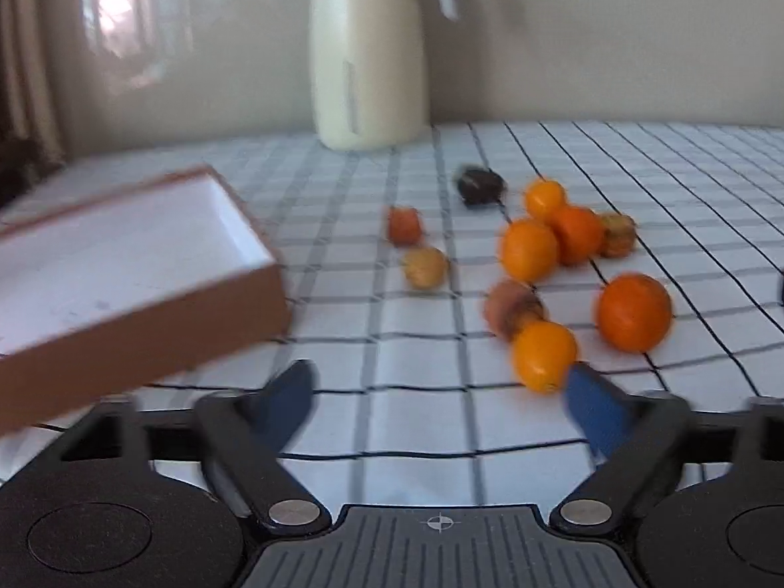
1. Sweeping the gripper from the image's left edge toward its right edge, which object does it meet first, the cream thermos jug or the bigger orange at pixel column 634, row 312?
the cream thermos jug
2. Turned a quarter turn counterclockwise, would the dark fruit at pixel column 479, row 185 sit above the bigger orange at pixel column 634, row 312 in the picture?
no
3. Ranked by vertical place in the image, with rank 1 nearest the top edge, which of the bigger orange at pixel column 634, row 312 or the cream thermos jug has the higher-numbered rank?
the bigger orange
